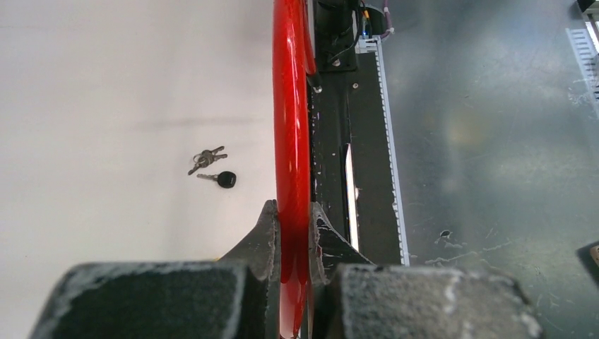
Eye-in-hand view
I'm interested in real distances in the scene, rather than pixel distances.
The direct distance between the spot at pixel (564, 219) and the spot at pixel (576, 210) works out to 0.024 metres.
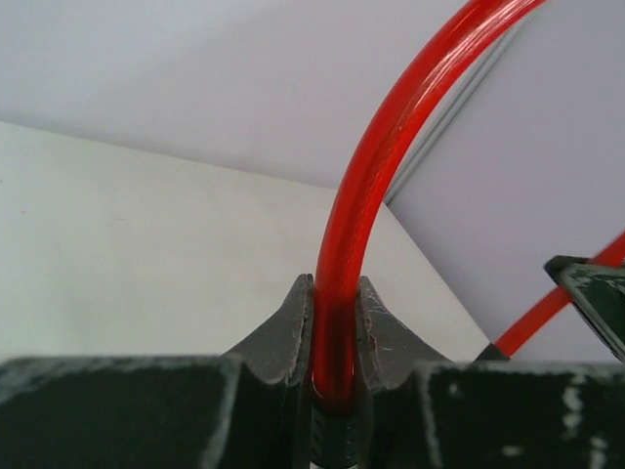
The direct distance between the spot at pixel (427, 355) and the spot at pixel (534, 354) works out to 0.865 metres.
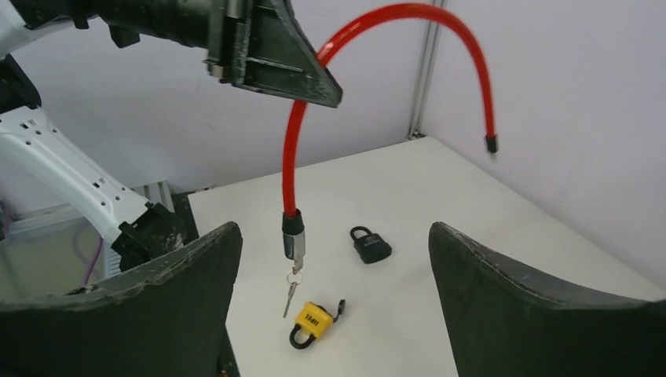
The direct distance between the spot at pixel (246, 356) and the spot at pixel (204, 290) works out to 0.422 metres.
